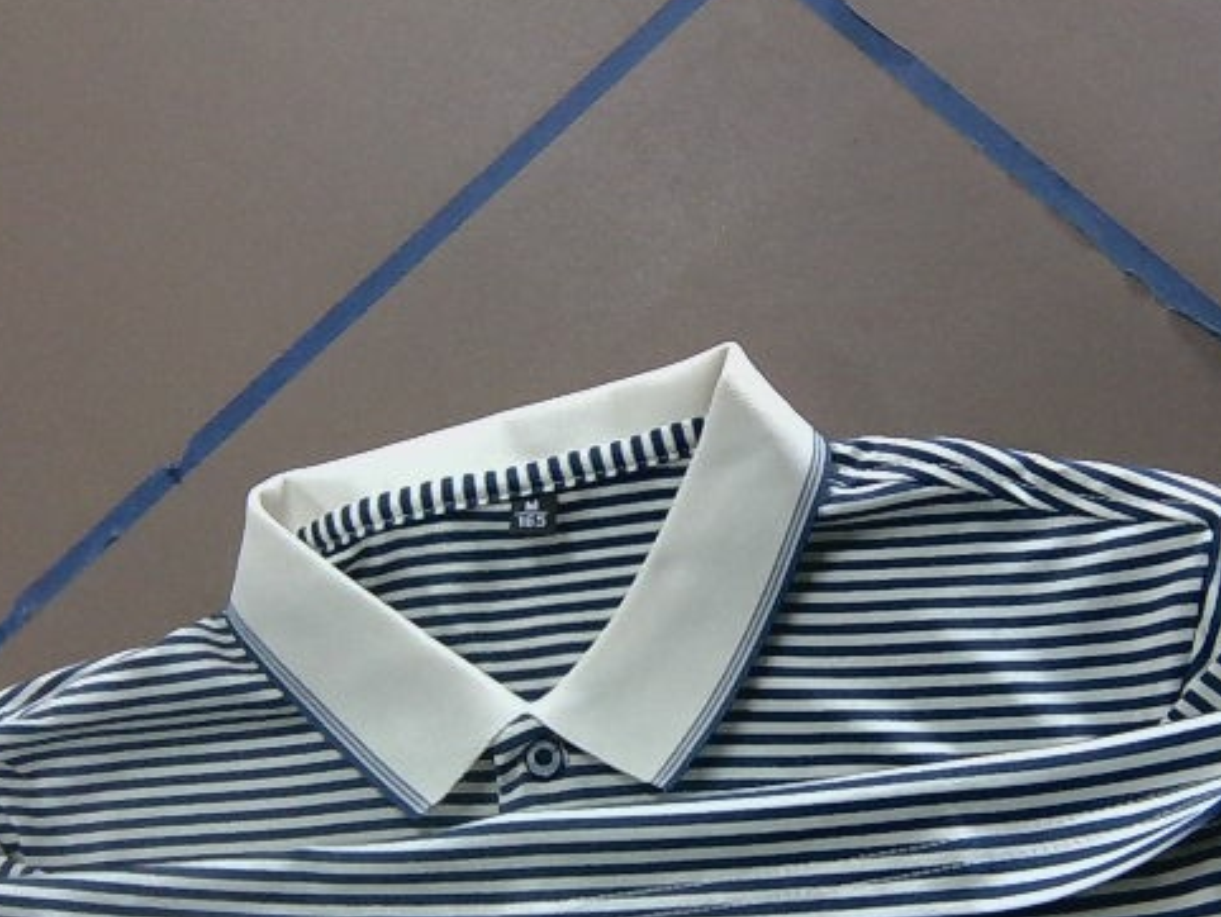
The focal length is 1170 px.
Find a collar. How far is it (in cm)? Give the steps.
Position in the image: (404, 705)
Opposite edges: (284, 685), (804, 533)
Size in the image = √((804 - 284)² + (685 - 533)²) = 542 px
Physical size ≈ 16.2 cm
Distance = focal length · physical size / size in the image = 1170 · 16.2 / 542 = 35.0 cm
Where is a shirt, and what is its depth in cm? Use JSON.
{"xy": [639, 758], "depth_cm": 32.0}
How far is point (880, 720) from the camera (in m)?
0.316
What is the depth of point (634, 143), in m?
0.389
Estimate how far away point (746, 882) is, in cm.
30.5
